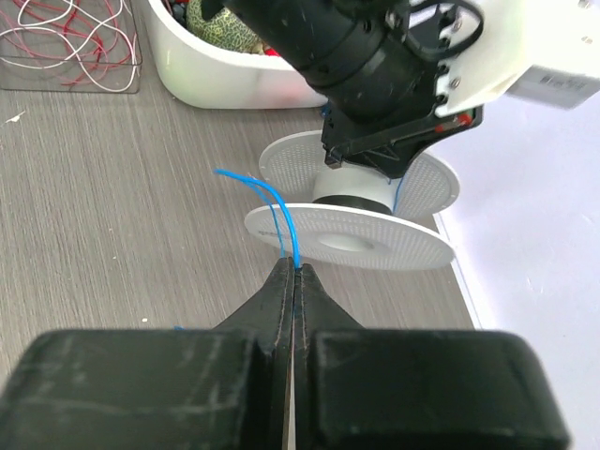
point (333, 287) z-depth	541 millimeters.
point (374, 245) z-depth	318 millimeters.
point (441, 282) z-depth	638 millimeters.
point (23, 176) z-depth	409 millimeters.
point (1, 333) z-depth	361 millimeters.
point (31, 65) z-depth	446 millimeters.
